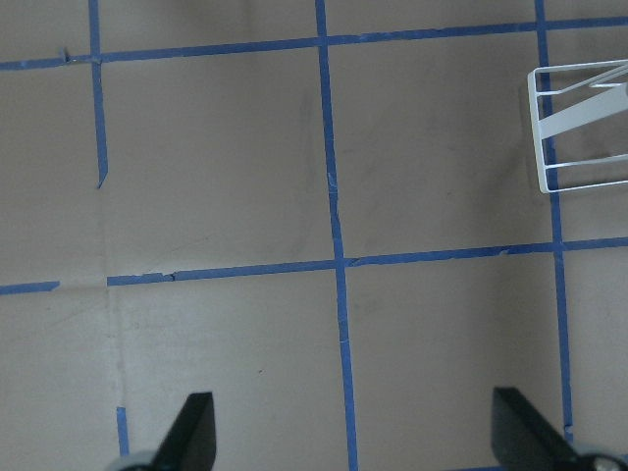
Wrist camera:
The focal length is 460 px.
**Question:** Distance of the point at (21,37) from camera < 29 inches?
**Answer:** Yes.

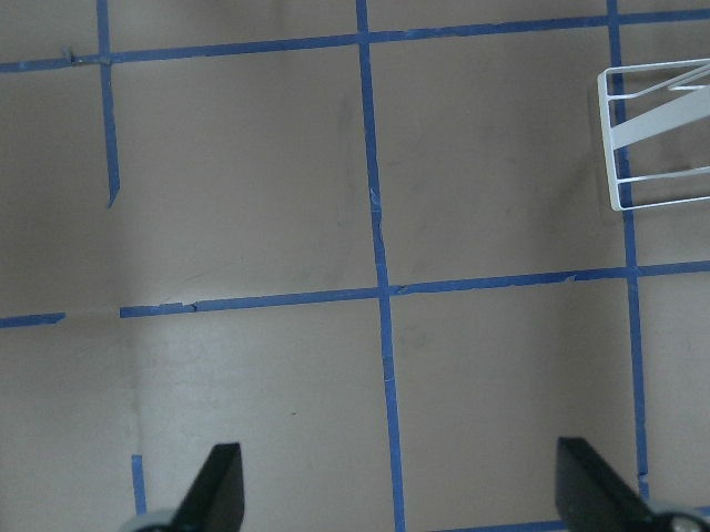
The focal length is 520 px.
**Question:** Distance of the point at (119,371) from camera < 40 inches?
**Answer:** Yes.

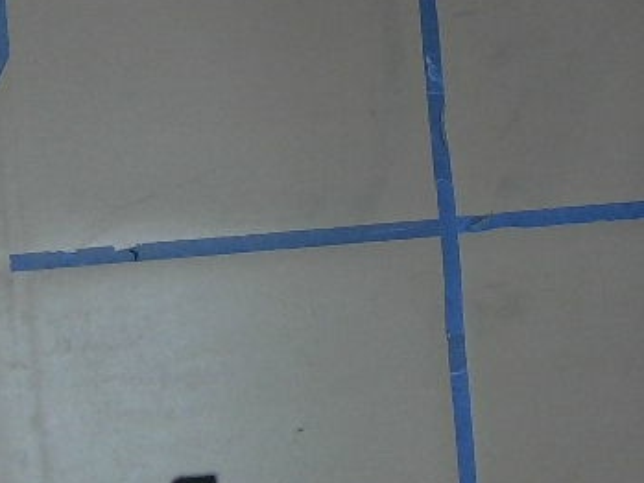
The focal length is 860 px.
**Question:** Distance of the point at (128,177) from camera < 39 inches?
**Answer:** Yes.

